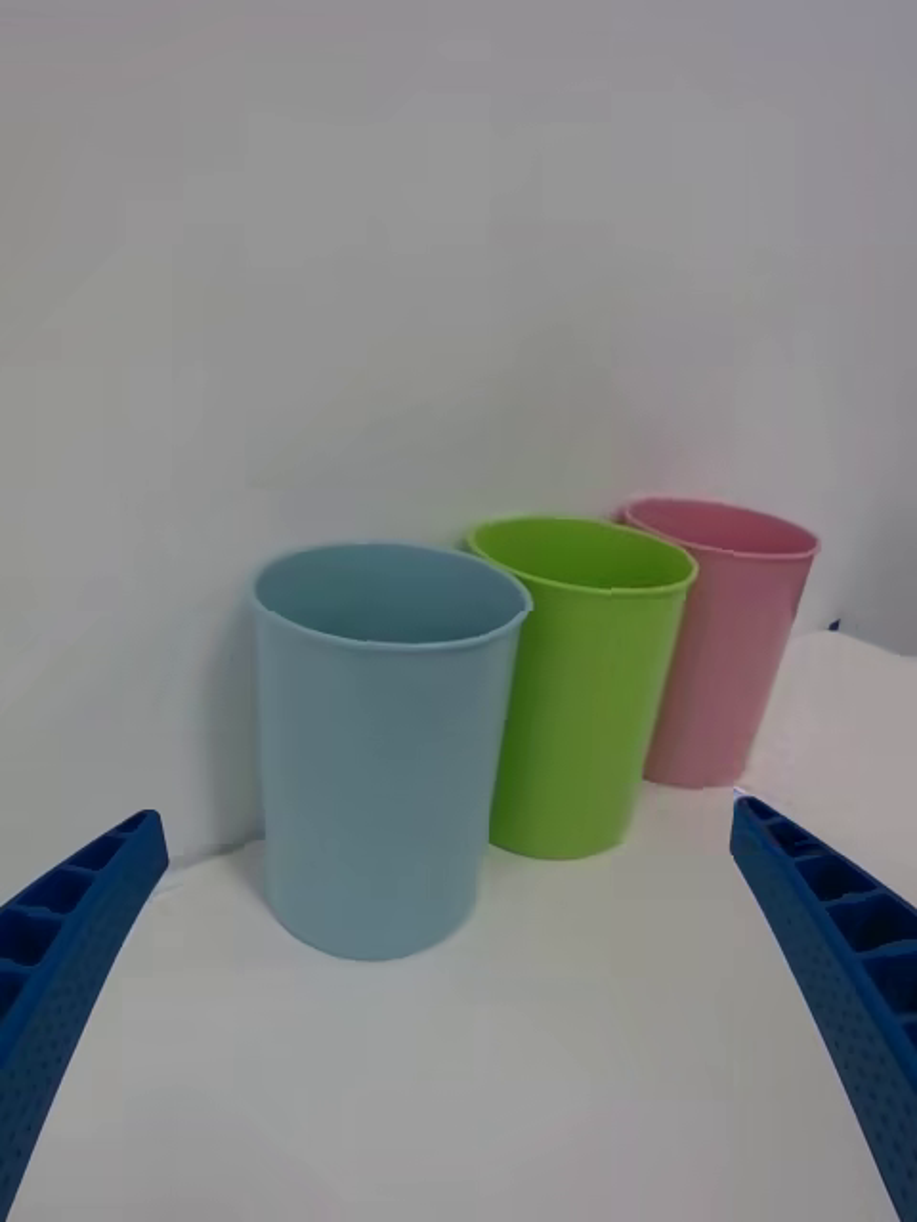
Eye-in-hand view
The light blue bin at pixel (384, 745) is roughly 14.5 centimetres across.
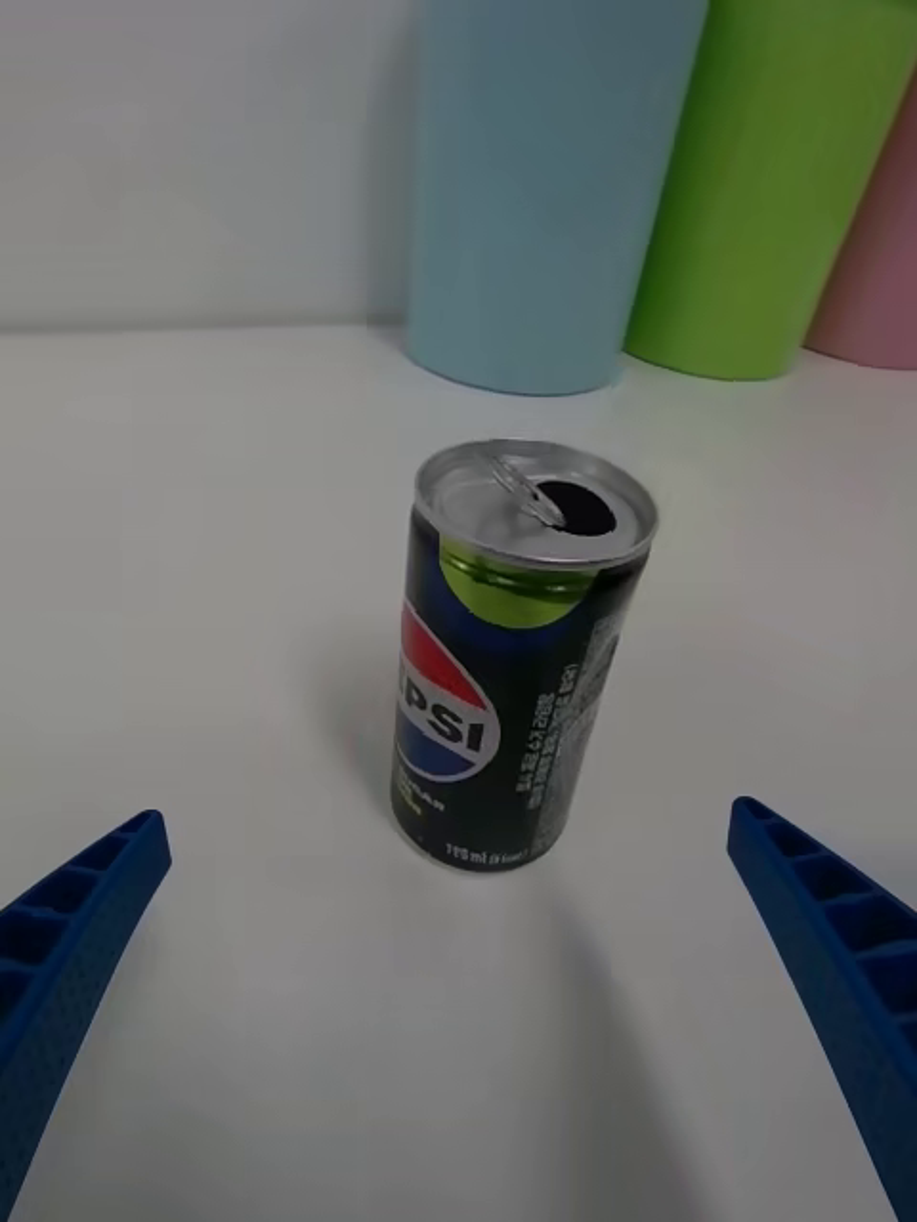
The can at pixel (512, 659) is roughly 5.0 centimetres across.
